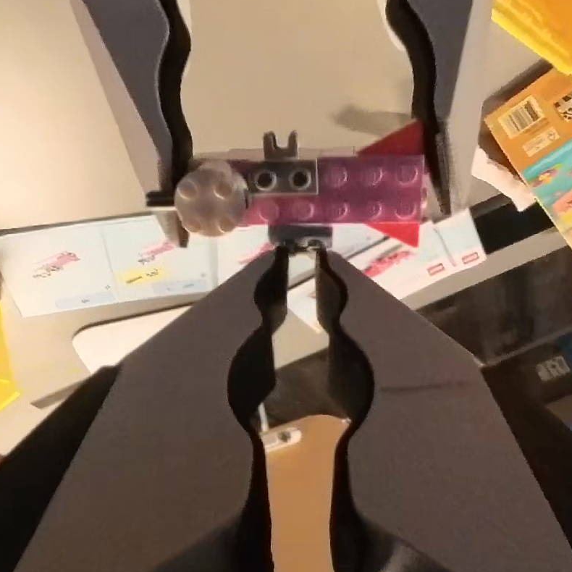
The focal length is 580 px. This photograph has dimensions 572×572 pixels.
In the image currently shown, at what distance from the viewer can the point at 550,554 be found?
6.5 cm

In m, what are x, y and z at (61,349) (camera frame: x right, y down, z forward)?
(-0.250, 0.073, 0.659)

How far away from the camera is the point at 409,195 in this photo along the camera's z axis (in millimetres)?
136

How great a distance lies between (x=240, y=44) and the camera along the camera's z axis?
41.8 cm

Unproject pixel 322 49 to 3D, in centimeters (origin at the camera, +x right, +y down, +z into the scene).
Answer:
(2.8, -17.4, 43.8)

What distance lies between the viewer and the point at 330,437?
1.997 feet

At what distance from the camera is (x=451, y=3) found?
126mm

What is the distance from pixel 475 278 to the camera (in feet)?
2.542

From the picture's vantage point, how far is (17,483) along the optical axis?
76 mm

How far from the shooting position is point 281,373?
2.553 metres

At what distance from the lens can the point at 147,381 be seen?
93 millimetres
